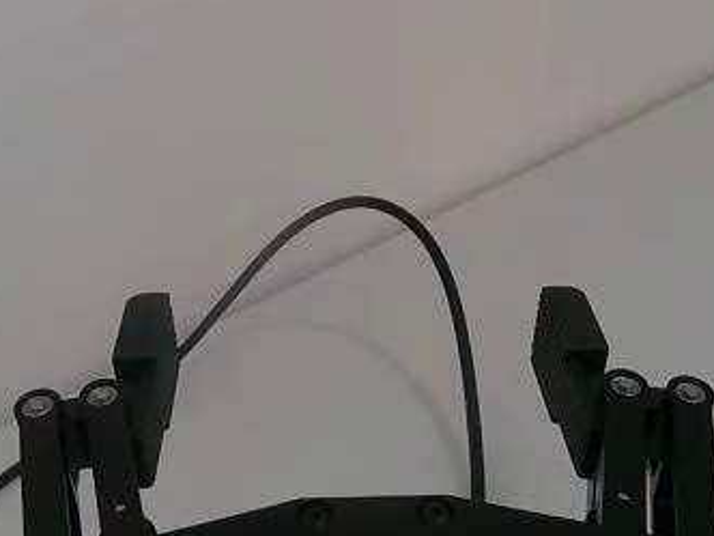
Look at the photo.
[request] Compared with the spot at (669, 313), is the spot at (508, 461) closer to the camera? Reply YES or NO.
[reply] YES
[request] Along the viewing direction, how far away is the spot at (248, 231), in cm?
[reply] 47.2
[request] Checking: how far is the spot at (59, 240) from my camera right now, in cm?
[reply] 41.3
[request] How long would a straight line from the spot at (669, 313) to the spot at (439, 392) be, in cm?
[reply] 12.5
